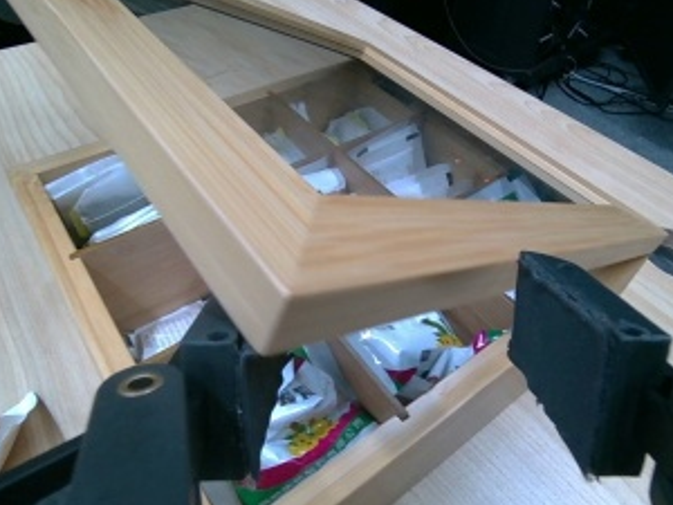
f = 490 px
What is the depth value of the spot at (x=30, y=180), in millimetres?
Approximately 248 millimetres.
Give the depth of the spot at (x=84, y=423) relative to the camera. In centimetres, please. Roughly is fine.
24 centimetres from the camera.
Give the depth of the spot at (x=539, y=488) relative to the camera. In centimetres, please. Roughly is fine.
It's 22 centimetres away.
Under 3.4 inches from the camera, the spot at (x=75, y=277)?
no
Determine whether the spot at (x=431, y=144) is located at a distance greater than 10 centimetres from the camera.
yes
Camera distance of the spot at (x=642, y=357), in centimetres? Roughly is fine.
Somewhere near 6 centimetres.
